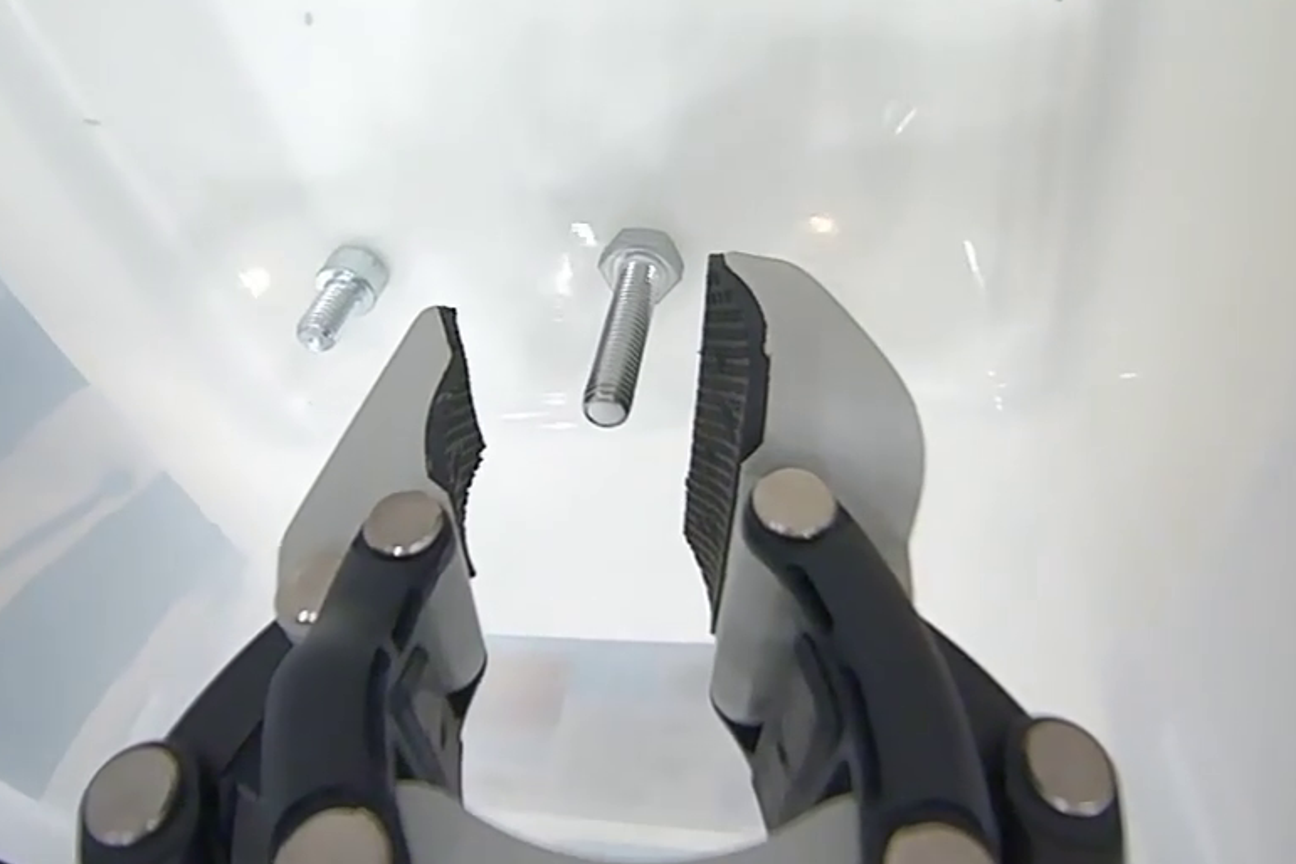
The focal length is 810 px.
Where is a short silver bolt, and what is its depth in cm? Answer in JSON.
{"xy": [338, 296], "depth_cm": 15.7}
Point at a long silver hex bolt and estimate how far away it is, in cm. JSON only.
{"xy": [621, 328], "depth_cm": 13.9}
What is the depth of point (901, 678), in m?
0.07
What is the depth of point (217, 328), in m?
0.18
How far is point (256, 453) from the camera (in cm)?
20.8
